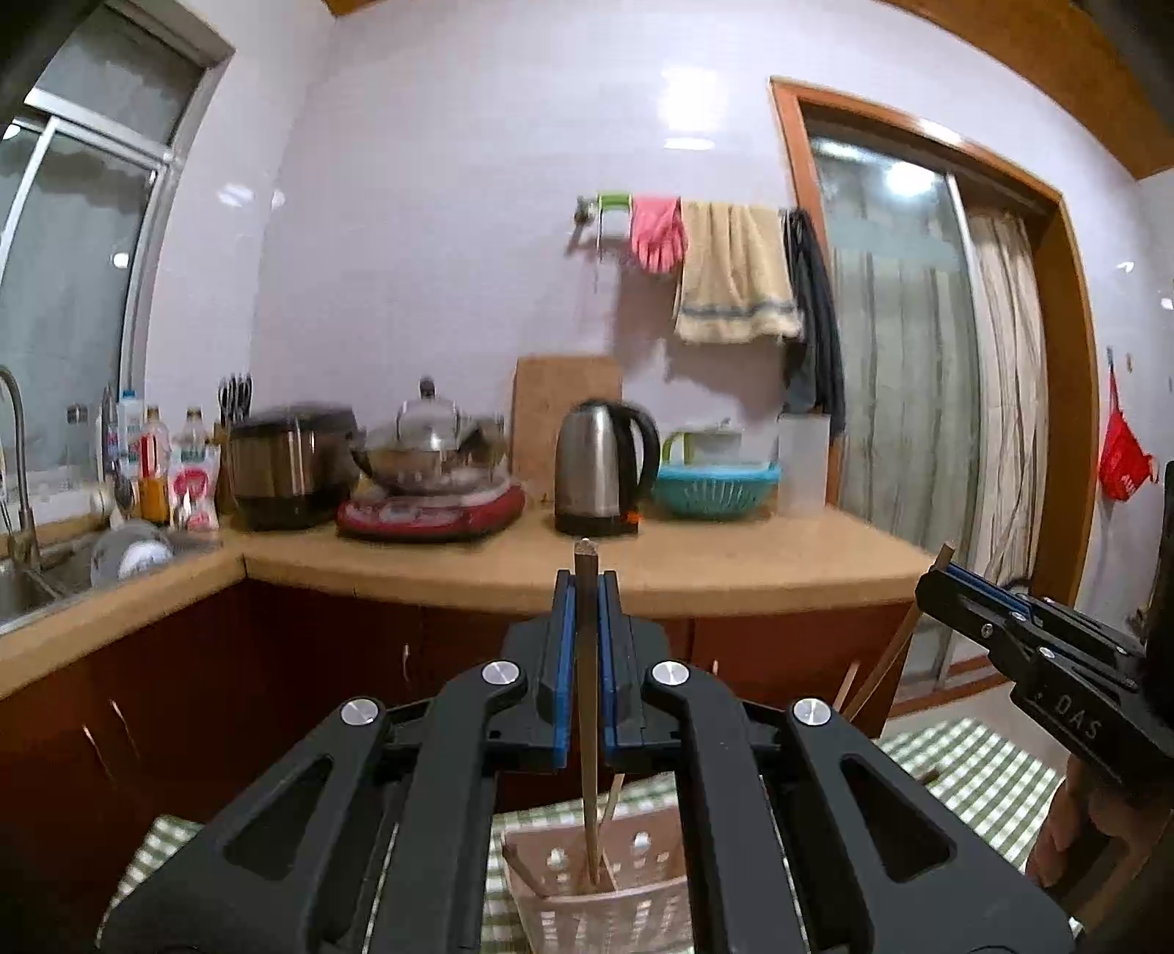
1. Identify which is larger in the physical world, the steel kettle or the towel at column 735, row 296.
the towel
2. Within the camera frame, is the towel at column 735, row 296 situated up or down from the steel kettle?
up
